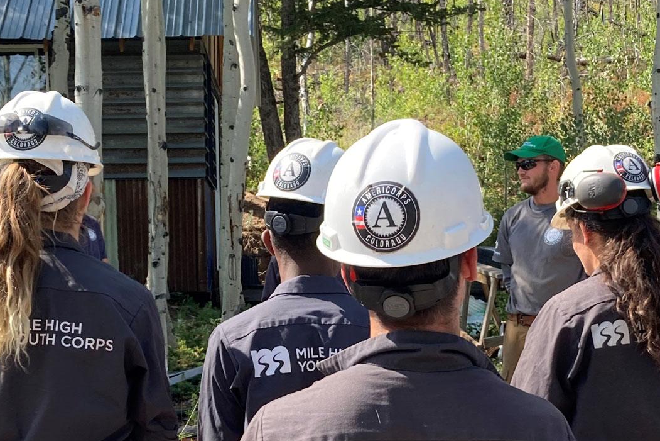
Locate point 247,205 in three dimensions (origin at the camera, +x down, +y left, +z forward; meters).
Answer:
(-0.27, 1.46, 16.53)

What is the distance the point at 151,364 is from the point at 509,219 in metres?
4.59

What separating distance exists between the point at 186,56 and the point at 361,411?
43.4ft

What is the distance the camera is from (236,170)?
34.7ft

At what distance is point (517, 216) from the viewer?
7053 mm

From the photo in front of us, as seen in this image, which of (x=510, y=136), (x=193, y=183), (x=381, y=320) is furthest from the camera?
(x=510, y=136)

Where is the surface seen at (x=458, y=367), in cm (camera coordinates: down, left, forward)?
(29, -25, 184)

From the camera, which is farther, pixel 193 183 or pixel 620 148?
pixel 193 183

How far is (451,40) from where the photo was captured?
3065 cm

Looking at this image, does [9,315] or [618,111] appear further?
[618,111]

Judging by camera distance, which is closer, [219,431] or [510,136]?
[219,431]

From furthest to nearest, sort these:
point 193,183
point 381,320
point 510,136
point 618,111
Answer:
point 618,111, point 510,136, point 193,183, point 381,320

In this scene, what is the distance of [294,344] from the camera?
287 centimetres

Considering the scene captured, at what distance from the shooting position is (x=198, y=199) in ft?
47.6

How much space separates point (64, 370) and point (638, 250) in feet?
6.14

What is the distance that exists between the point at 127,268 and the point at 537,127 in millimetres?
15160

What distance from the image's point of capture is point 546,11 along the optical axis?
3915cm

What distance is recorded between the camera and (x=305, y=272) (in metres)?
3.02

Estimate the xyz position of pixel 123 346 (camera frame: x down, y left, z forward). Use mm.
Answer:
(390, 641, 2883)

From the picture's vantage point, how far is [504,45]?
19.2 meters

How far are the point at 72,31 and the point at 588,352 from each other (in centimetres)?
1245

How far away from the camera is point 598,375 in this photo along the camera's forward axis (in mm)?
3024

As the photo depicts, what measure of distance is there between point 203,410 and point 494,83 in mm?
16905
